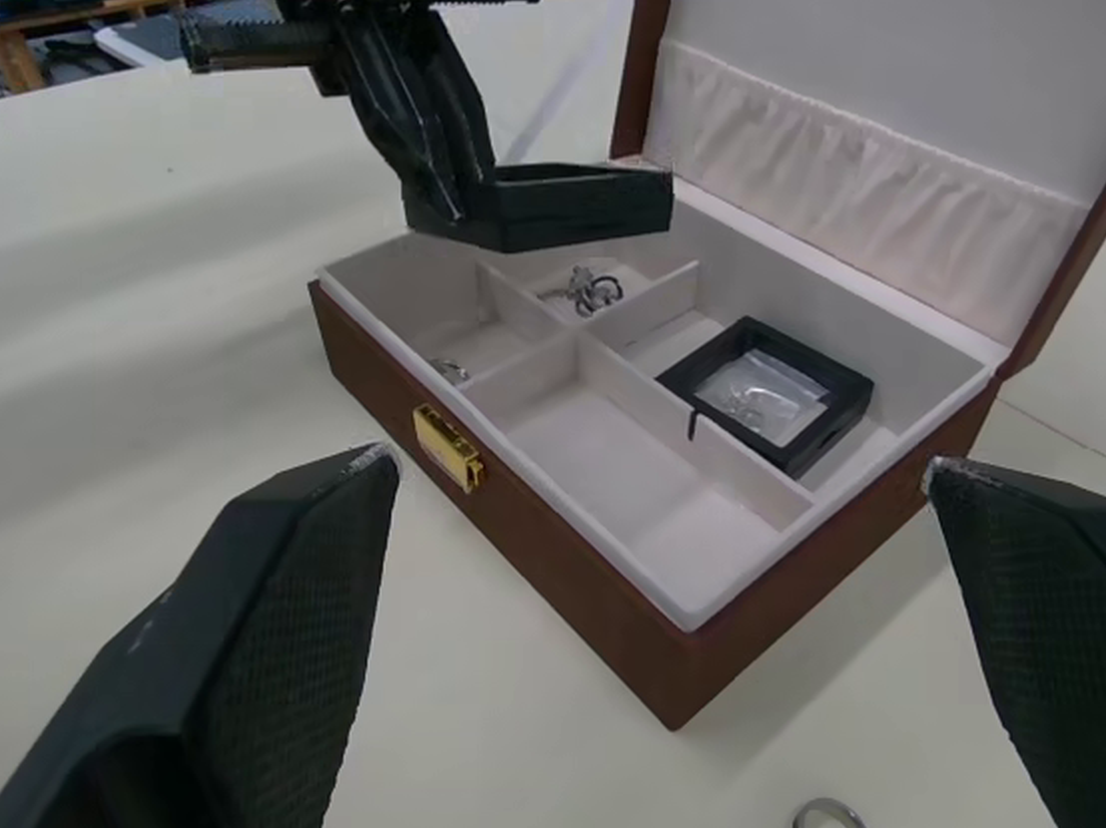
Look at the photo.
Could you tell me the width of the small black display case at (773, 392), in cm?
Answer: Around 7.2 centimeters.
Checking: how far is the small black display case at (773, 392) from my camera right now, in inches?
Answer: Around 13.2 inches.
